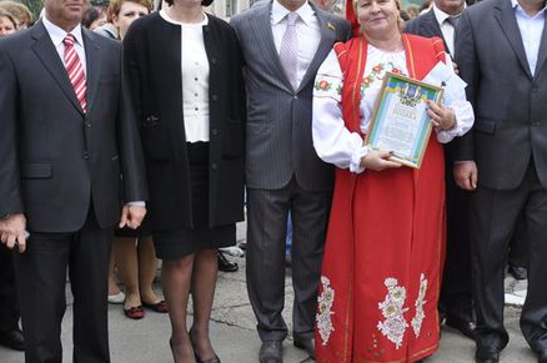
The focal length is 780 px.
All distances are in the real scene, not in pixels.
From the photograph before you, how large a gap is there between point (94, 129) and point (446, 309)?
94.0 inches

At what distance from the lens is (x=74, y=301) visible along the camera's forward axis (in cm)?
382

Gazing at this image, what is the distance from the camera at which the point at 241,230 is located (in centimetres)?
777

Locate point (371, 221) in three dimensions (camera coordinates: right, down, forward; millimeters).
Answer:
(486, 199, 3868)

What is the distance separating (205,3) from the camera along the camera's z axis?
4061 millimetres

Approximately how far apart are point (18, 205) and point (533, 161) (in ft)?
8.19

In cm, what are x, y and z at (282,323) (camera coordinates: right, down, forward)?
(5, 81, 445)

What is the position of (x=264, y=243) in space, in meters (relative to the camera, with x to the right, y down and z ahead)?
(-0.05, 0.34, 4.31)

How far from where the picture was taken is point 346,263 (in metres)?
3.99

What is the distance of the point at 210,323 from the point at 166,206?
1324 mm

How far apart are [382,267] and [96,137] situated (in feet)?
4.88

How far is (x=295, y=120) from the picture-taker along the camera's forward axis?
161 inches

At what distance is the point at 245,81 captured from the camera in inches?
166

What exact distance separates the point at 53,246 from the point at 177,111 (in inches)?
33.8

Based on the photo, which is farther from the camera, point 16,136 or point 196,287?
point 196,287

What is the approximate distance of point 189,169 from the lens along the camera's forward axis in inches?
156

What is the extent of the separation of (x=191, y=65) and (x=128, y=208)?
76cm

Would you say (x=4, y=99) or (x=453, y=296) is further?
(x=453, y=296)

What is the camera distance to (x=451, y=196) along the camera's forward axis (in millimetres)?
4528

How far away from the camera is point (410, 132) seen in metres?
3.78
